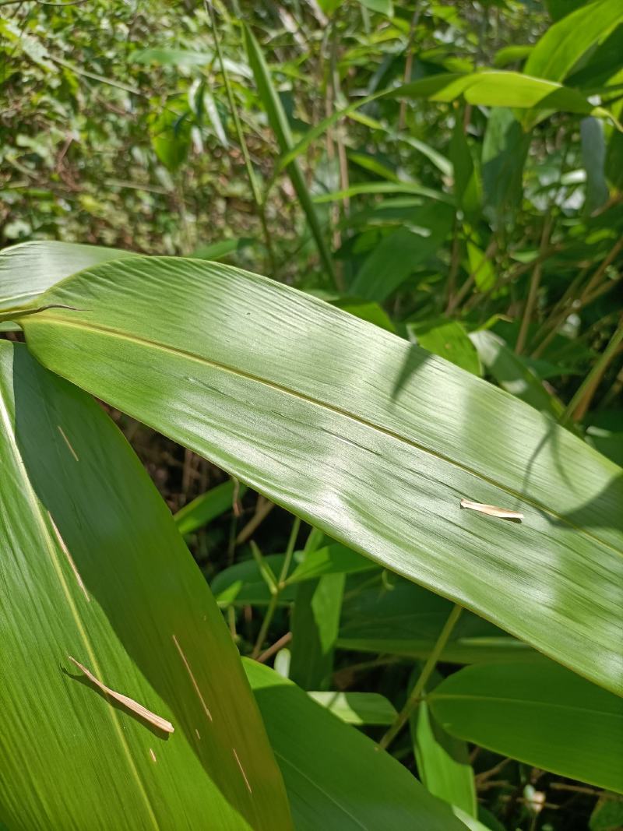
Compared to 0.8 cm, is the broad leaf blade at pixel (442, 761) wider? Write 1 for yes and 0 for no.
1
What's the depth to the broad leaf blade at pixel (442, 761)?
Roughly 37.5 cm.
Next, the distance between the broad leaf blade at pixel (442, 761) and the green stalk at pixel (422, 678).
Roughly 5.6 cm.
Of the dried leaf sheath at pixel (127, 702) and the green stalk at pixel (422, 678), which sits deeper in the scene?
The green stalk.
